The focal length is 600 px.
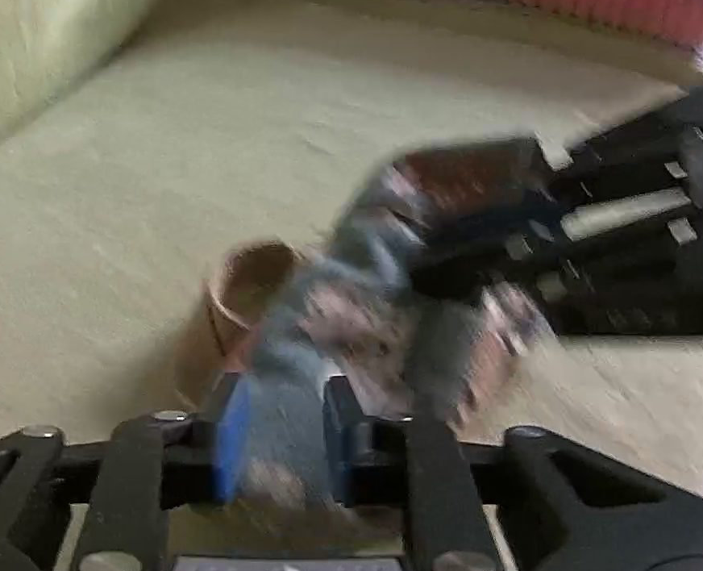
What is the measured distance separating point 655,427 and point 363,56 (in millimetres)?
371

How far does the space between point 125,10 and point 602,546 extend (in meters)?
0.60

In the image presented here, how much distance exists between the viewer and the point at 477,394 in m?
0.23

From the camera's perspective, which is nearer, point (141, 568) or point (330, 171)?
point (141, 568)

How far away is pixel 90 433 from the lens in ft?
0.82

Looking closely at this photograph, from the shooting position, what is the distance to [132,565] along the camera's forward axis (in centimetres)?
6.2

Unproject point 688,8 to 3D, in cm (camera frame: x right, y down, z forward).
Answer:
(31.7, -24.5, 45.4)

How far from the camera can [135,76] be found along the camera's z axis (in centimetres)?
50.2

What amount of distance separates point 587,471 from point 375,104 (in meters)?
0.36

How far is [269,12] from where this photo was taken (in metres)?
0.59

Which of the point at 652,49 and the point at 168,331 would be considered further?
the point at 652,49

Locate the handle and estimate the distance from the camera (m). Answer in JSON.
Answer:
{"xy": [250, 289], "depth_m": 0.274}

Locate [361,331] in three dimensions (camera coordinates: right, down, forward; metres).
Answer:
(0.004, 0.016, 0.216)

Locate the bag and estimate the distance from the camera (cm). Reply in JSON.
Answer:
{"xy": [355, 306], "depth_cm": 22.3}

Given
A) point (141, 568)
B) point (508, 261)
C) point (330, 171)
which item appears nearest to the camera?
point (141, 568)

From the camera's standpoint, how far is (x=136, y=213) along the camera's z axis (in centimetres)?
35.3

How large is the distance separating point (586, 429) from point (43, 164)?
1.311 ft

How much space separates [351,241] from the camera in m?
0.25

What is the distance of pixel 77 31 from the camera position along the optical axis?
18.96 inches
